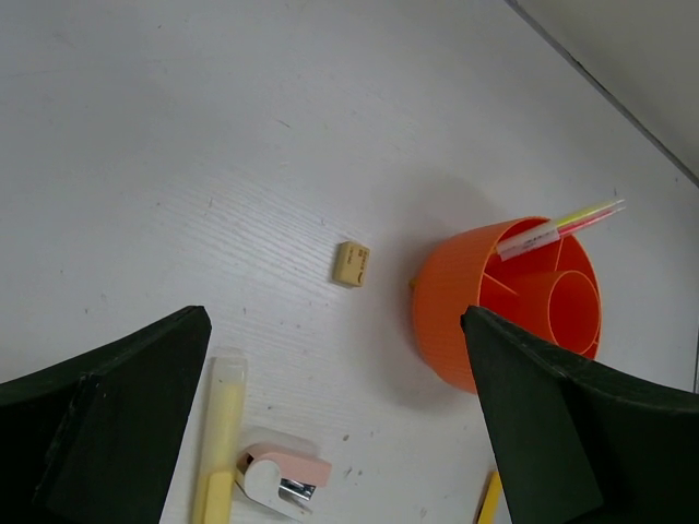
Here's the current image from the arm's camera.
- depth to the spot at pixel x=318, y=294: 337 mm.
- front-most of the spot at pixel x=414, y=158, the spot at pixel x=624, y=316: The spot at pixel x=414, y=158.
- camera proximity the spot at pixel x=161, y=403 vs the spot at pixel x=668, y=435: The spot at pixel x=668, y=435.
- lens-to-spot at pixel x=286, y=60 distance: 336 mm.
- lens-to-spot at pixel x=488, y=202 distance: 440 mm.
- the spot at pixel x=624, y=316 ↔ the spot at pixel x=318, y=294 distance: 439 mm.
